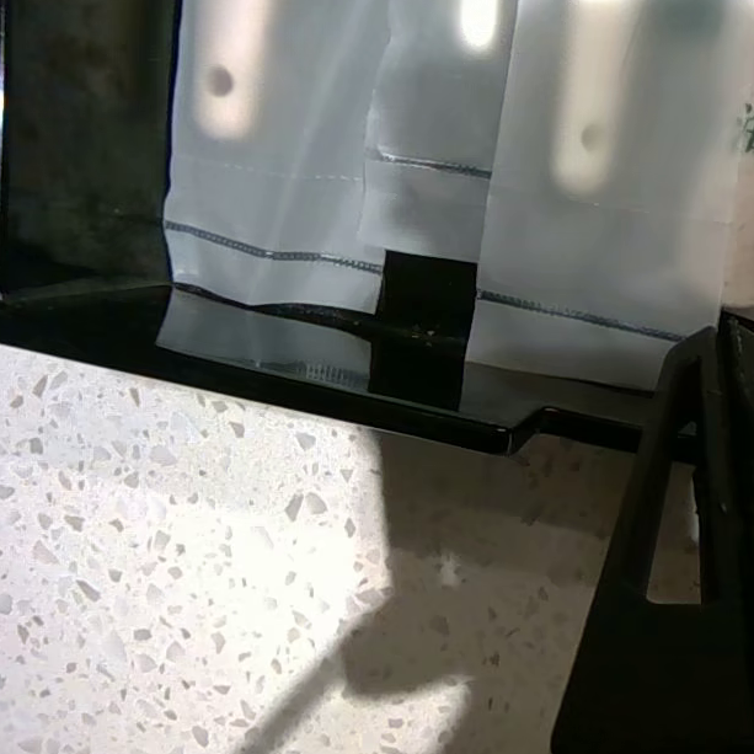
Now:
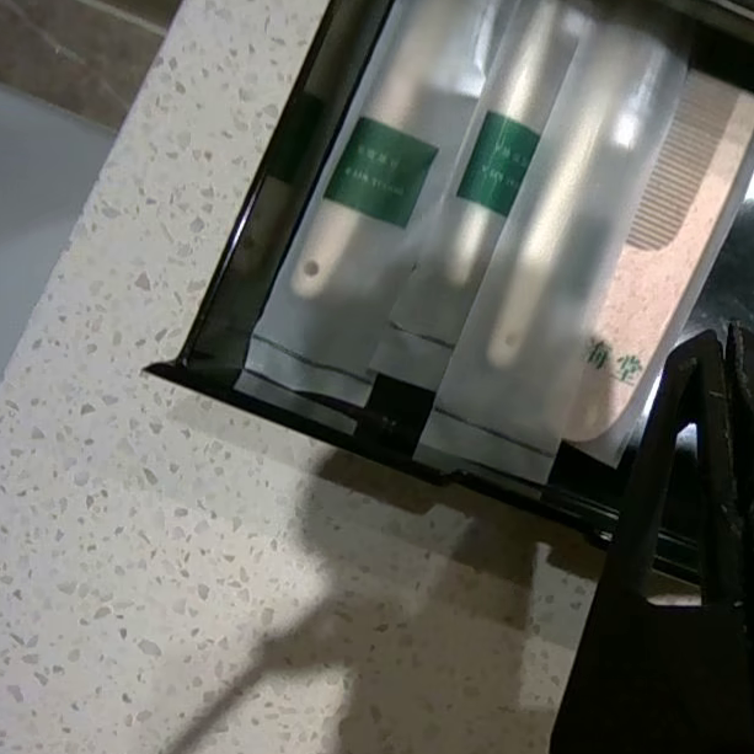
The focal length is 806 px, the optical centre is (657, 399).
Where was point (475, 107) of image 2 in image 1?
out of view
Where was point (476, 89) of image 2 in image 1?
out of view
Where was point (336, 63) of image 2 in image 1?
out of view
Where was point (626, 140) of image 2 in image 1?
out of view
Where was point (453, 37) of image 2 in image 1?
out of view
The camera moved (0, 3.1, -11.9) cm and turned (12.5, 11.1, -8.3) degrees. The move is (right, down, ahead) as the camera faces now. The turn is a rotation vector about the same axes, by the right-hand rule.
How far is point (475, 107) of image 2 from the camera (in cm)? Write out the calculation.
Same point in image 1: out of view, so can't triangulate
Estimated depth: about 25.1 cm
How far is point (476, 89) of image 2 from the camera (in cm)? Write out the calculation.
Same point in image 1: out of view, so can't triangulate
Estimated depth: about 25.2 cm
